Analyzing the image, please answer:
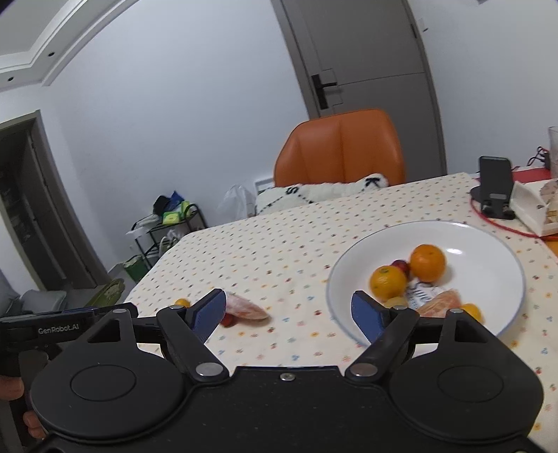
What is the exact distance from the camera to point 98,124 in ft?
6.00

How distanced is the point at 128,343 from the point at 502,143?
4.360 ft

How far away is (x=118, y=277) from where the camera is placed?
95.43 inches

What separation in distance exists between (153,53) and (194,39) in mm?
364

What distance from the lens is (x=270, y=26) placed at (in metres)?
1.37

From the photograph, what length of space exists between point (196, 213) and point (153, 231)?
1.447ft

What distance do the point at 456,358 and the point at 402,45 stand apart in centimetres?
187.3

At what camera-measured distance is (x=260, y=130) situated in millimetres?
1714

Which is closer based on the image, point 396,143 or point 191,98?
point 396,143

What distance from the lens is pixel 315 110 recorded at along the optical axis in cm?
158.5

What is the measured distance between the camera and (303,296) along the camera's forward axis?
317 mm

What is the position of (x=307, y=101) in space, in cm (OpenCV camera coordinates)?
(17.6, -81.3, 156.4)

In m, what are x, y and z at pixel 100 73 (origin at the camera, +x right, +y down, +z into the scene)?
(-1.569, -1.343, 1.605)

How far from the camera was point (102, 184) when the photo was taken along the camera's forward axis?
6.890 feet

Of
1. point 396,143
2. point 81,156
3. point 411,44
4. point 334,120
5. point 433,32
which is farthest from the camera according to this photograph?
point 81,156

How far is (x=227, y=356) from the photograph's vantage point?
0.26 m

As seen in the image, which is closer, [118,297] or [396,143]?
[396,143]

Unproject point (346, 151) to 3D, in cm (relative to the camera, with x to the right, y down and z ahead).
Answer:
(22.5, -25.0, 83.6)

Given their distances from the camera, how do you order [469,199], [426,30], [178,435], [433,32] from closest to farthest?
[178,435], [469,199], [433,32], [426,30]

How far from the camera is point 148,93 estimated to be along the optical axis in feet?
5.50

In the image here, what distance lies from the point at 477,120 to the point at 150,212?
247.6cm

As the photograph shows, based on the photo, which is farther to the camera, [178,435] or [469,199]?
[469,199]

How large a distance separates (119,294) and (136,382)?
259.4 centimetres
